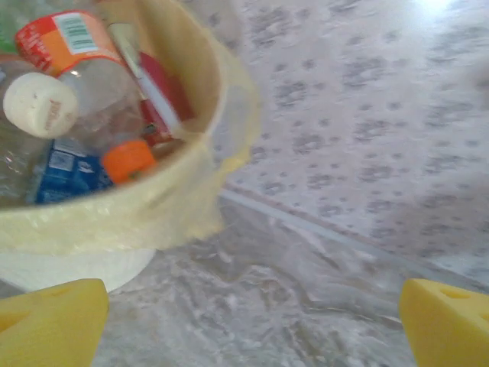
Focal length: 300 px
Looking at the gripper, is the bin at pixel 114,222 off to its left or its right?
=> Pretty sure it's left.
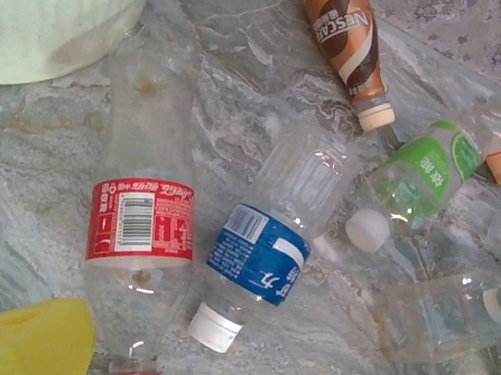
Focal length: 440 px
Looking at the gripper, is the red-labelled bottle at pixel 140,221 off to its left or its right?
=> Pretty sure it's left.
